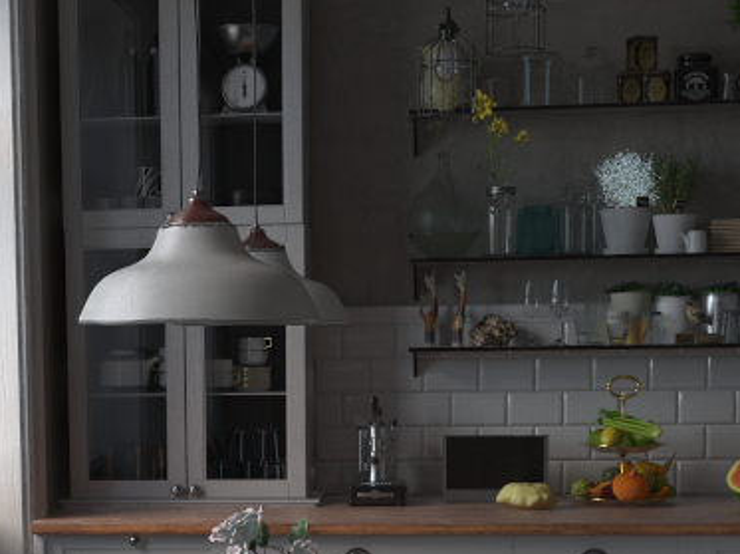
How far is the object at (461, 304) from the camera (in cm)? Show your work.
Endpoints: (462, 270), (458, 347)
Actual size ≈ 26.5 cm
Size in pixels = √((462 − 458)² + (347 − 270)²) = 77 px
Focal length ≈ 1760 px
Distance from the camera = focal length × actual size ÷ size in pixels = 1760 × 26.5 ÷ 77 = 605.7 cm
